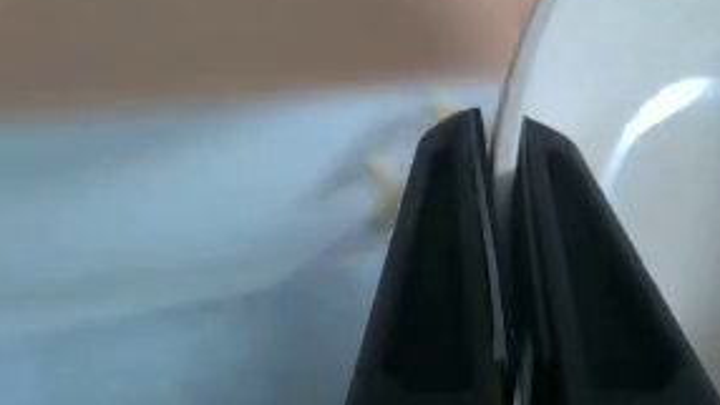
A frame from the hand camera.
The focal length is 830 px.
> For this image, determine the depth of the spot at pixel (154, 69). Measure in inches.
7.6 in
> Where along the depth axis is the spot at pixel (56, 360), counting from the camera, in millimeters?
890 mm
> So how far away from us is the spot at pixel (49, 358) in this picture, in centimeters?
88.9 cm
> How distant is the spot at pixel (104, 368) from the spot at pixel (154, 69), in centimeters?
77.5 cm
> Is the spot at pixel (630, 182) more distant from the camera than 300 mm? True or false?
false
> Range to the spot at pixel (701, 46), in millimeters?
157 mm
